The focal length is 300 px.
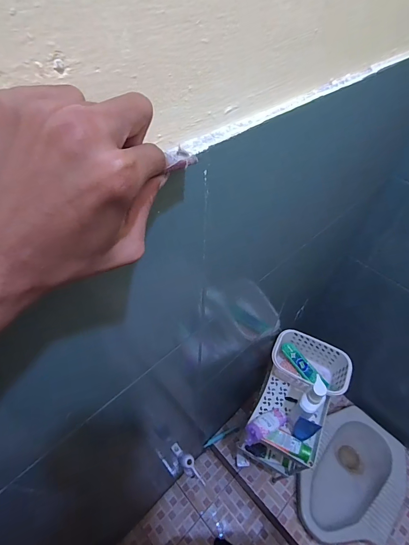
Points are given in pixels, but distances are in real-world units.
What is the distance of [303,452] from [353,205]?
74.0 centimetres

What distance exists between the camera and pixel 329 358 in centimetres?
98.3

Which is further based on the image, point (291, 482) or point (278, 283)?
point (291, 482)

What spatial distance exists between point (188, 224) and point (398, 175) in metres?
0.63

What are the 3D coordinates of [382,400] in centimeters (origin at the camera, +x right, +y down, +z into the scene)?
(88.3, 63.6, 148.7)

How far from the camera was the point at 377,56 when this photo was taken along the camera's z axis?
39.4 cm

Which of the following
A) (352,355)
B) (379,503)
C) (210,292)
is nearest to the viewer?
(210,292)

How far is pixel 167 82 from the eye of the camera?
20.1 centimetres

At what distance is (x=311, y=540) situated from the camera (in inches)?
44.90

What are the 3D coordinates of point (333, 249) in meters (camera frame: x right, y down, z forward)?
(0.441, -0.078, 1.021)

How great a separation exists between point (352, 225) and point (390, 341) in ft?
2.53

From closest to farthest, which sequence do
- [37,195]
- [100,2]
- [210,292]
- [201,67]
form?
1. [37,195]
2. [100,2]
3. [201,67]
4. [210,292]

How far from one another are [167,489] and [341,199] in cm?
143.4

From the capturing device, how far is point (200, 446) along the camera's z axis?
57.05 inches

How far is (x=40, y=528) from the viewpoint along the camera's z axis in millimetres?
1065

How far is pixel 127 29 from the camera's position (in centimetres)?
16.6

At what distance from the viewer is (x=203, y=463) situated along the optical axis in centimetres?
142.3

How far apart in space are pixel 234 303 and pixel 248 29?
3.095 feet

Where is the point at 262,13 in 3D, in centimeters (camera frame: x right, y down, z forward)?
(4.3, -19.3, 22.3)

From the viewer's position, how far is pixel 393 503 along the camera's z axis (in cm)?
121.6

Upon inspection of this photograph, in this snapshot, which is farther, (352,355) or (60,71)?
(352,355)

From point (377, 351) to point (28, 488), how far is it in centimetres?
155.7
